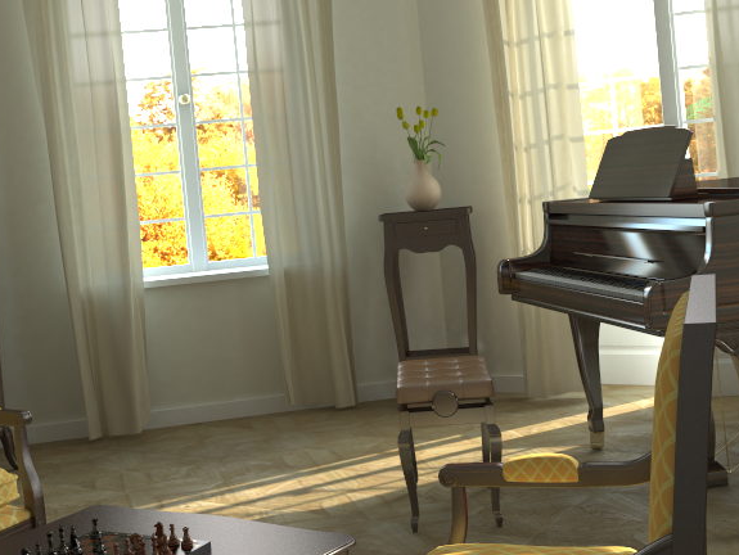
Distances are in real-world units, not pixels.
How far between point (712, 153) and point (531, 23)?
1.20m

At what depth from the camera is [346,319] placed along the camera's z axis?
674 cm

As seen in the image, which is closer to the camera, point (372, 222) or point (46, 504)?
point (46, 504)

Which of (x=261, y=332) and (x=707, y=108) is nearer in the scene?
(x=707, y=108)

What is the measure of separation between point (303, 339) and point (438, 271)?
943 mm

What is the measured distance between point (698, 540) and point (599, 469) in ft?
2.25

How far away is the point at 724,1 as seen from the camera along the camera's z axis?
224 inches

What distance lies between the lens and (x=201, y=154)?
6926 millimetres

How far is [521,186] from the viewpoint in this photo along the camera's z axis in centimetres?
642

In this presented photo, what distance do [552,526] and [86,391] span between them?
9.94 ft

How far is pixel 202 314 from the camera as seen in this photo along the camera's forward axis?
6.68 meters

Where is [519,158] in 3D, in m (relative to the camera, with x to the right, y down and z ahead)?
(0.84, -0.67, 6.42)

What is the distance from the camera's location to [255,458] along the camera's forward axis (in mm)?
5726

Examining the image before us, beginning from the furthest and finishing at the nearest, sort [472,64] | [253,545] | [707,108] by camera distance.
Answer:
[472,64] > [707,108] > [253,545]

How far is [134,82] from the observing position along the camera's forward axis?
22.3 feet

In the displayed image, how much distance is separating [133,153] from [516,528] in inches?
127

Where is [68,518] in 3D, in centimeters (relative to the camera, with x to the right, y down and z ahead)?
(-82, 65, 311)

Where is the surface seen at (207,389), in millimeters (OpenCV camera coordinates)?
(-953, 659, 6713)

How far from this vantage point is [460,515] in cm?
253

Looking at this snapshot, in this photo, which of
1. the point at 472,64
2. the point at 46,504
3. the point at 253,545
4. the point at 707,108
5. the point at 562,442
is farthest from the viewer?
the point at 472,64

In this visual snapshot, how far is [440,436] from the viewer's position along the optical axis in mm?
5869

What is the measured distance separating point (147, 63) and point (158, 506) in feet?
9.73

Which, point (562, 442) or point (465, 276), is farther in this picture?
point (465, 276)
